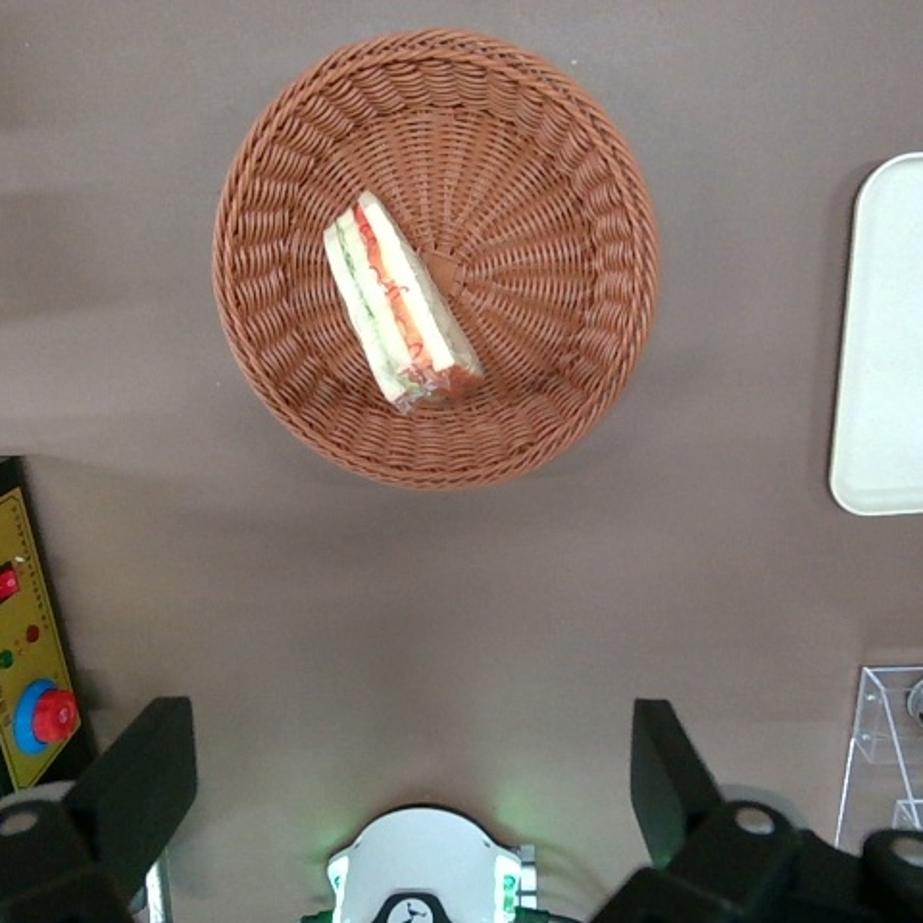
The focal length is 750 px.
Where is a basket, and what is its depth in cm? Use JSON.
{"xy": [547, 233], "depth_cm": 51.7}
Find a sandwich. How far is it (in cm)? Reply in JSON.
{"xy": [399, 306], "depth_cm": 45.6}
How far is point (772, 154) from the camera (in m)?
0.509
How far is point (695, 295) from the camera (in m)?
0.542
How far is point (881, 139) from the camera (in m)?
0.504
